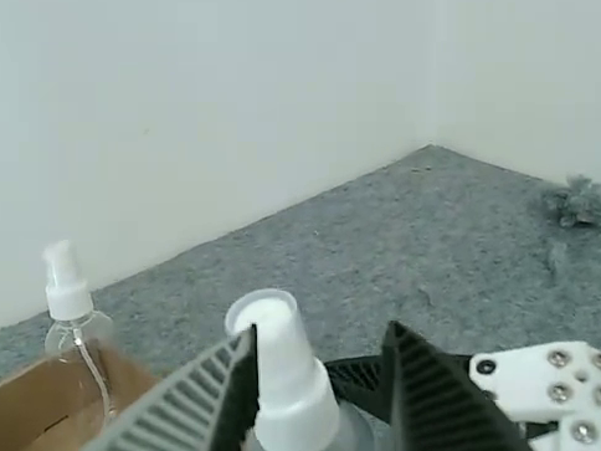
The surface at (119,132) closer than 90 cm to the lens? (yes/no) yes
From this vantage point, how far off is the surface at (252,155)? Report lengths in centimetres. about 71.2 cm
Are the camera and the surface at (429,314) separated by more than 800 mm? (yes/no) no
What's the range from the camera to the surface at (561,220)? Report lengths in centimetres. about 69.1 cm
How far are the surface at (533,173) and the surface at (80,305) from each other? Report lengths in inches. about 27.2 in
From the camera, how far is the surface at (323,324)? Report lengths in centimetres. about 55.9 cm
